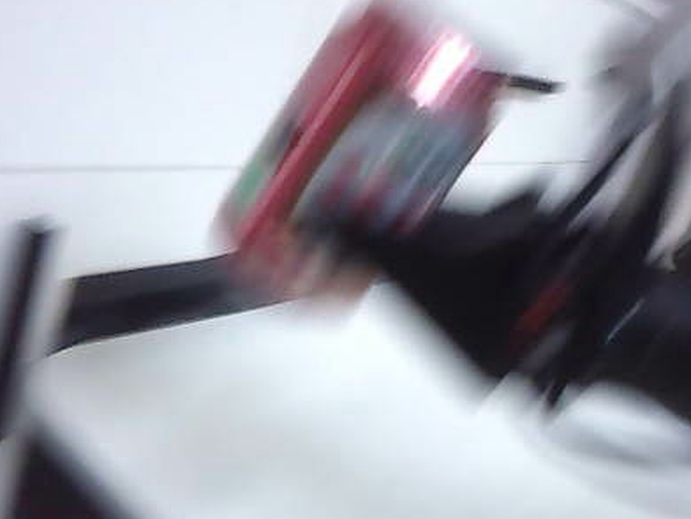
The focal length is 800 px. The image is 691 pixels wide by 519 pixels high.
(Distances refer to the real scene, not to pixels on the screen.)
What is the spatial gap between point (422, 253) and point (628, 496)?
0.410m

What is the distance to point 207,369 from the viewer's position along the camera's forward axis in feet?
1.722

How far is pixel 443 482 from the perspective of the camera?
505 millimetres

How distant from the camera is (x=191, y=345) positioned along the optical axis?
544 millimetres

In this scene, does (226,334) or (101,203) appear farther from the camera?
(226,334)

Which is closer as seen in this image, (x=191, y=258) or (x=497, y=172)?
(x=191, y=258)

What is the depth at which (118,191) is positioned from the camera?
474 millimetres

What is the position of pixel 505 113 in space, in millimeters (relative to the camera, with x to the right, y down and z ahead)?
(153, -140, 760)

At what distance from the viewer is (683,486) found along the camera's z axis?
60.6 cm

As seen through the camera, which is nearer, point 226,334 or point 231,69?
point 231,69

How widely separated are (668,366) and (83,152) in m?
0.318

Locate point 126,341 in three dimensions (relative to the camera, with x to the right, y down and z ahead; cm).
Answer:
(-13.6, 5.2, 52.0)

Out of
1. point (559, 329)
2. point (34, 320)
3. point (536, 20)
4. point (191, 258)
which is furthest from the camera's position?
point (536, 20)

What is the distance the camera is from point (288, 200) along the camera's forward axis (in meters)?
0.256

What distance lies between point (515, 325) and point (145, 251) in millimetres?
337

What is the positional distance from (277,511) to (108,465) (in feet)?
0.293

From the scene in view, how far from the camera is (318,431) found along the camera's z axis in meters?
0.508

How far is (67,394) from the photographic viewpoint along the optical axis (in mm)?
460

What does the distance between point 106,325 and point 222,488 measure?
0.152 m

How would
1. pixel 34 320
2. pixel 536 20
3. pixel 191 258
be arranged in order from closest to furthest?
pixel 34 320 → pixel 191 258 → pixel 536 20

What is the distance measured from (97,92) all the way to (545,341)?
11.34 inches

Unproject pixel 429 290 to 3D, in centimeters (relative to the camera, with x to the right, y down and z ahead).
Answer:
(2.6, 0.9, 24.4)

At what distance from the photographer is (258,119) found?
519 millimetres
